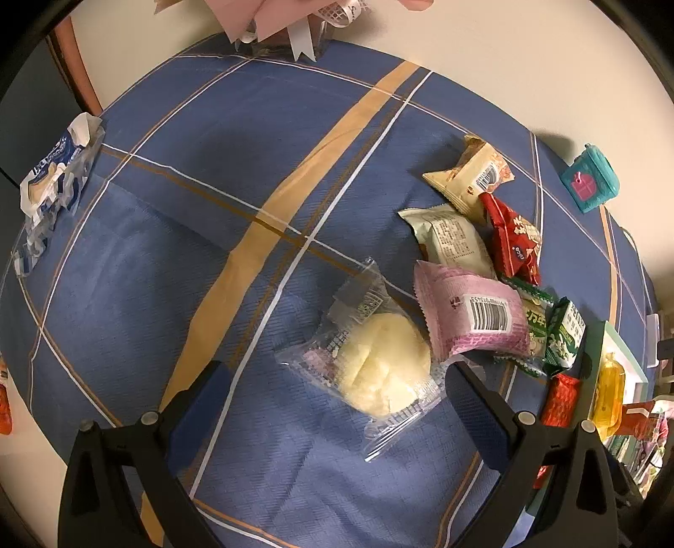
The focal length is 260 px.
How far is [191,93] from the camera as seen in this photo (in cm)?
21.9

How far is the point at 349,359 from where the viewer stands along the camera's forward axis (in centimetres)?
12.5

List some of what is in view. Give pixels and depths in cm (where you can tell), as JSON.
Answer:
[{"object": "pink packet", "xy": [471, 318], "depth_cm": 11.6}, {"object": "clear wrapper", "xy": [381, 369]}, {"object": "blue-white wrapper", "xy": [55, 181]}]

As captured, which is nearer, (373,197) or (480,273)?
(480,273)

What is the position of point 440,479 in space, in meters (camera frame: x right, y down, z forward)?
(0.079, 0.143, 0.143)

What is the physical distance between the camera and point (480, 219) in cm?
18.6

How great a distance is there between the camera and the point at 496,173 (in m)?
0.18

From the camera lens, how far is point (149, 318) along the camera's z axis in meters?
0.15

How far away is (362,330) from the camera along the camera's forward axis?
5.06 inches

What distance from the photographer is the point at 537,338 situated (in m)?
0.16

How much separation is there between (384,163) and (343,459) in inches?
9.24

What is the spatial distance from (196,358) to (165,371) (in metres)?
0.03

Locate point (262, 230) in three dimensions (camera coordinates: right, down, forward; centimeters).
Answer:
(-5.3, -4.2, 17.8)

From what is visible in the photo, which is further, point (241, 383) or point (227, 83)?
point (227, 83)

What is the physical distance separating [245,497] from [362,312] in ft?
0.50

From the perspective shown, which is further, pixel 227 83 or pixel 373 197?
pixel 227 83

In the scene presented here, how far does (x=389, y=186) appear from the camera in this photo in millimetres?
201

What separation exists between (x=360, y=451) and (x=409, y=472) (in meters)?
0.04
